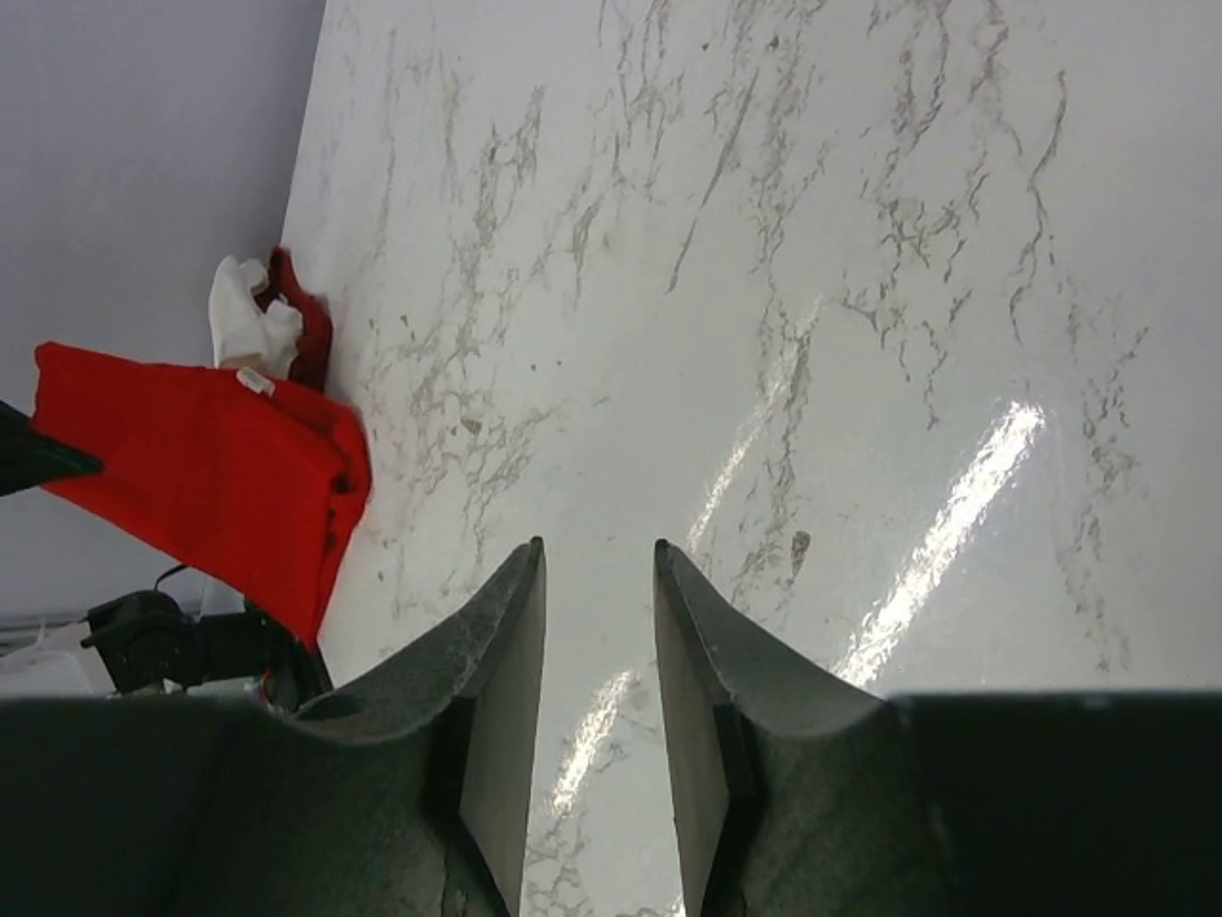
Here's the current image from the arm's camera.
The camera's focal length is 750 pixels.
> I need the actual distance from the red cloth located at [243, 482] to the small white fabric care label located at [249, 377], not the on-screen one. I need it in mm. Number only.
85
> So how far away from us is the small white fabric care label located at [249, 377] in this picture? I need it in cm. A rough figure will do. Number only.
59
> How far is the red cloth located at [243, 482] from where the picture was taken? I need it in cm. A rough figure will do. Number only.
60
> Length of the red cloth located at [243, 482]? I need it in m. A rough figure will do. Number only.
0.27
